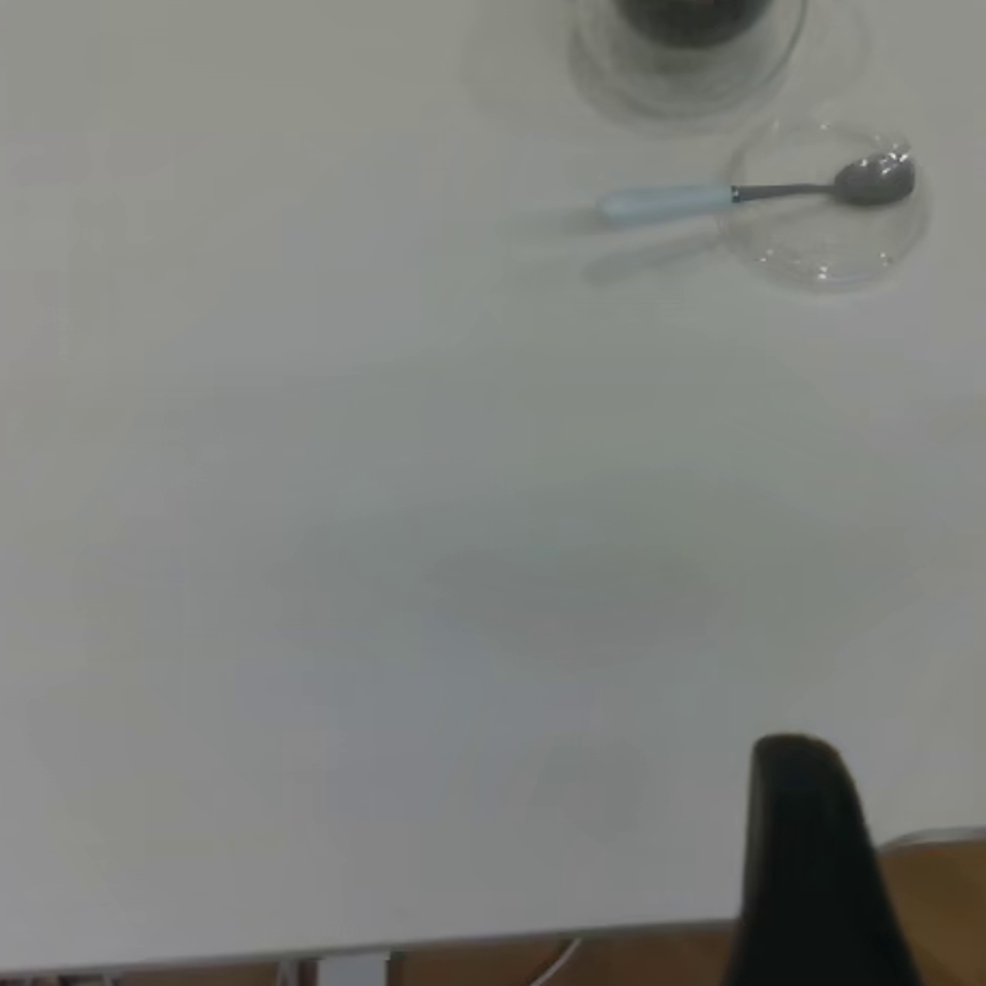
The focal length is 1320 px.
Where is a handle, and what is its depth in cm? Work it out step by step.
Position in the image: (648, 203)
Opposite edges: (598, 210), (731, 197)
Size in pixels = √((731 − 598)² + (210 − 197)²) = 134 px
True size ≈ 5.8 cm
Depth = focal length × true size ÷ size in pixels = 1320 × 5.8 ÷ 134 = 57.1 cm
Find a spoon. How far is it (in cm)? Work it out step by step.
Position in the image: (883, 177)
Opposite edges: (606, 220), (916, 174)
Size in pixels = √((916 − 606)² + (220 − 174)²) = 313 px
True size ≈ 13.5 cm
Depth = focal length × true size ÷ size in pixels = 1320 × 13.5 ÷ 313 = 56.9 cm
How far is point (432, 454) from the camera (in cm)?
53.0
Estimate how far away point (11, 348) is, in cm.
55.5
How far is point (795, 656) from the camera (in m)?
0.49
